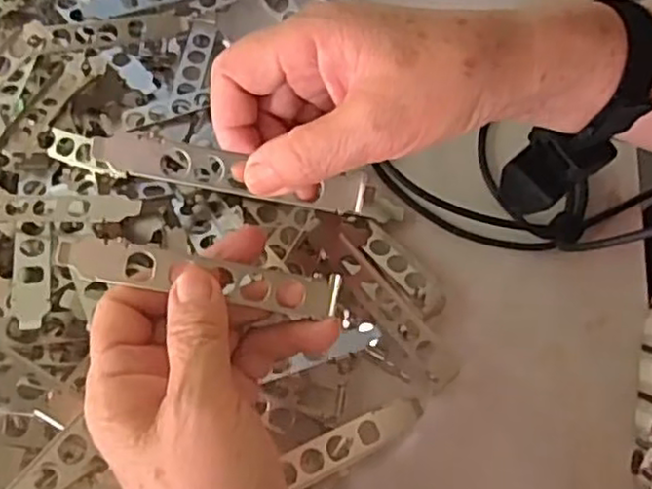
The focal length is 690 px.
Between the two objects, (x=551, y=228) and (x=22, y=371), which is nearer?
(x=22, y=371)

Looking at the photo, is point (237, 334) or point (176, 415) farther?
point (237, 334)

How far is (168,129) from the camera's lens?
44.6 cm

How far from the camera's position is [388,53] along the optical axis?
27.2 cm

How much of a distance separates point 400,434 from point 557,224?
0.522 feet

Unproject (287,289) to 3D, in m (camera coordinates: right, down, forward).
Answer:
(-0.017, 0.020, 0.302)

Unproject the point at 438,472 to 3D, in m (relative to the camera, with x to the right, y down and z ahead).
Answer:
(0.060, 0.122, 0.369)

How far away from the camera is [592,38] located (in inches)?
11.77

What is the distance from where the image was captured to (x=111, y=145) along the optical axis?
29.6 cm

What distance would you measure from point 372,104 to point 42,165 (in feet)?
0.774

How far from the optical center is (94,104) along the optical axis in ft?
1.530

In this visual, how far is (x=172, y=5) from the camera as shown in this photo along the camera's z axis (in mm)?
493

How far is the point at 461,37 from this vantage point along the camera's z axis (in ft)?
0.901

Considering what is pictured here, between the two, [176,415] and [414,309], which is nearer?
[176,415]

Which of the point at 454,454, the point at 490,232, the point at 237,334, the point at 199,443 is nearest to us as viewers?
the point at 199,443

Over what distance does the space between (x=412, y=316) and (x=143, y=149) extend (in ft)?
0.579

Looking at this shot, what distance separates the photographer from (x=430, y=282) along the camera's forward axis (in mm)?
408

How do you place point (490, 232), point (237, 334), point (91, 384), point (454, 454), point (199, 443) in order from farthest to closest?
point (490, 232) → point (454, 454) → point (237, 334) → point (91, 384) → point (199, 443)

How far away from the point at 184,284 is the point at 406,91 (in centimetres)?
12.2

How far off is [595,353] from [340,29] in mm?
237

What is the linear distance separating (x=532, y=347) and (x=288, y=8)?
29.9 centimetres

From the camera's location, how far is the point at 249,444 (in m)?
0.255

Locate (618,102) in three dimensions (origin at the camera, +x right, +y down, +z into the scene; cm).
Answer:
(14.1, -6.8, 32.9)
